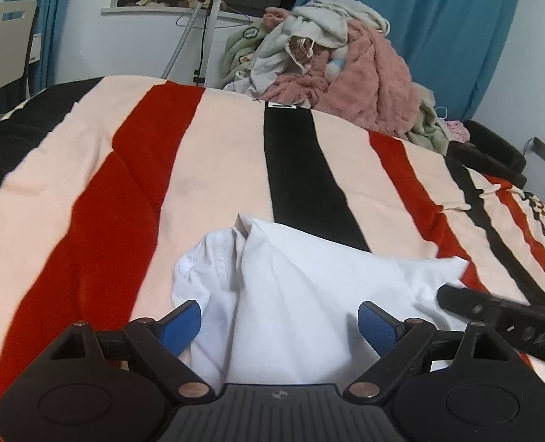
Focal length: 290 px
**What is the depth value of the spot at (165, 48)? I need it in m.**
1.407 metres

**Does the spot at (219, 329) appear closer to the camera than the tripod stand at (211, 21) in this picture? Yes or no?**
yes

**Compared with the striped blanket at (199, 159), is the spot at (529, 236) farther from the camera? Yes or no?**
yes

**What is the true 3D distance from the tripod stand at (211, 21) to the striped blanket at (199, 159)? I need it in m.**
1.184 metres

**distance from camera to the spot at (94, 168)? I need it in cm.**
23.6 centimetres

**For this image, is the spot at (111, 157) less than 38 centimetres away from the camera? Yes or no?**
yes

